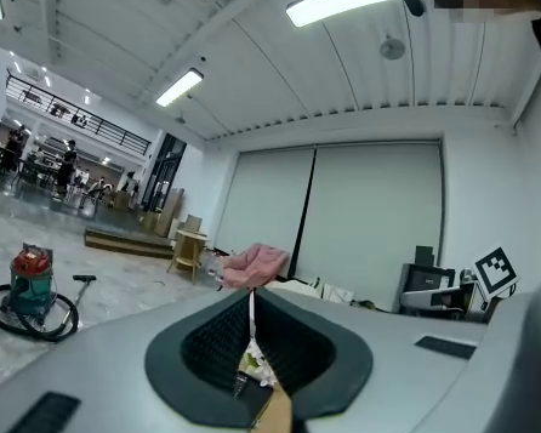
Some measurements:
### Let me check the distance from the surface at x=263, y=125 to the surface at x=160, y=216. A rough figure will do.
It comes to 333cm.

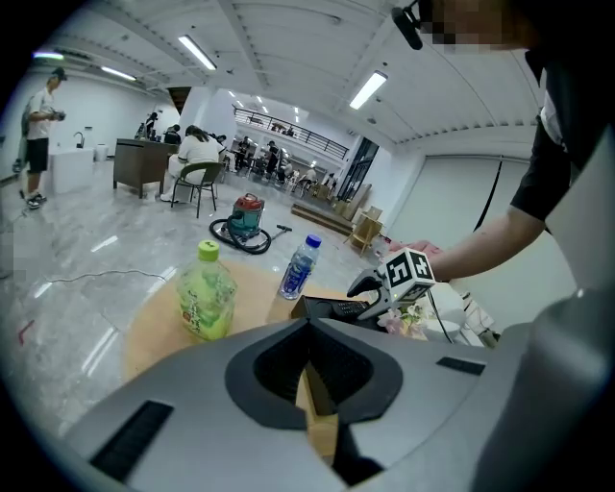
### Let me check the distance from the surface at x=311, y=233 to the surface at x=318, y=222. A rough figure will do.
It comes to 98cm.

